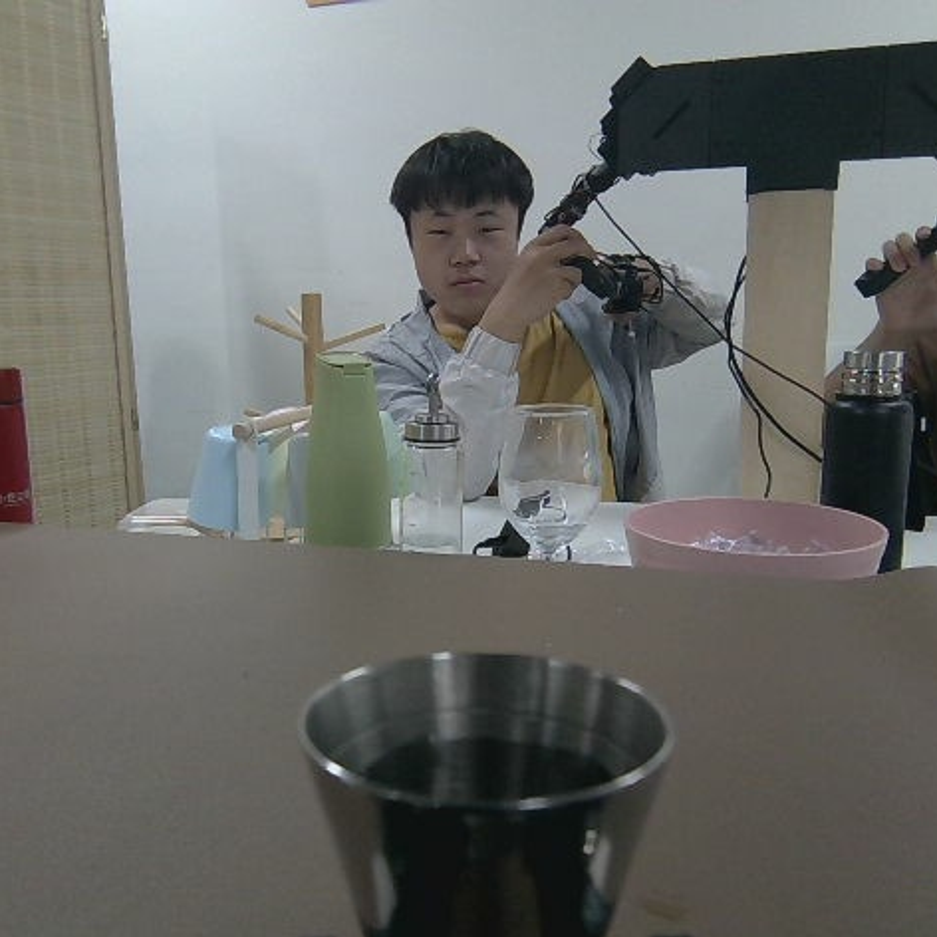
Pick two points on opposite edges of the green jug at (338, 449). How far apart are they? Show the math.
Actual size ≈ 5.7 cm
Edge pixels: (310, 449), (384, 449)
Apparent size = 384 − 310 = 74 px
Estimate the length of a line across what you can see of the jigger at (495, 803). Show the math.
Actual size ≈ 3.9 cm
Edge pixels: (322, 803), (652, 803)
Apparent size = 652 − 322 = 330 px
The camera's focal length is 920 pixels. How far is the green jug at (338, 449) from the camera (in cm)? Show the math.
Distance = focal length × actual size ÷ apparent size = 920 × 5.7 ÷ 74 = 70.9 cm
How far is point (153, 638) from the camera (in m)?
0.48
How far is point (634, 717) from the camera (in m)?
0.12
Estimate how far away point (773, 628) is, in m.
0.48
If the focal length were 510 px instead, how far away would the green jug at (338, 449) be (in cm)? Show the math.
Distance = focal length × actual size ÷ apparent size = 510 × 5.7 ÷ 74 = 39.3 cm
